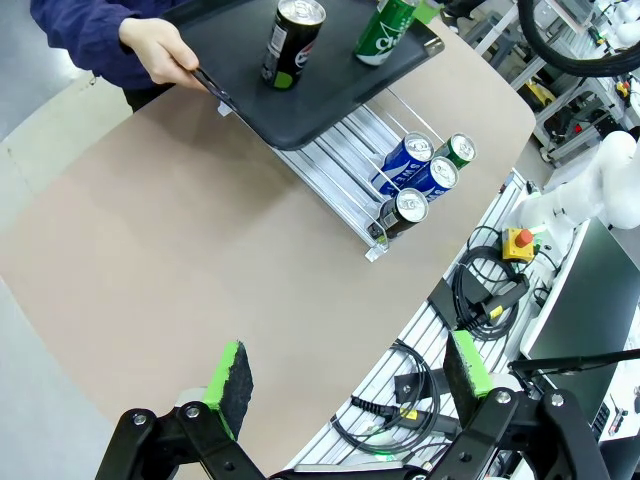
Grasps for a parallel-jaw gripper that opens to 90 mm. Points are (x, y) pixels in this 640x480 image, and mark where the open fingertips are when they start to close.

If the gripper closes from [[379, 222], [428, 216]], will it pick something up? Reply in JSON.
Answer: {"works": true}

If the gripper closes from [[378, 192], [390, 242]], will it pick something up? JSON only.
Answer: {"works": false, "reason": "slips"}

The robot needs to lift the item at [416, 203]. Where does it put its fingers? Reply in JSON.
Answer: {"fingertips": [[392, 187], [412, 238]]}

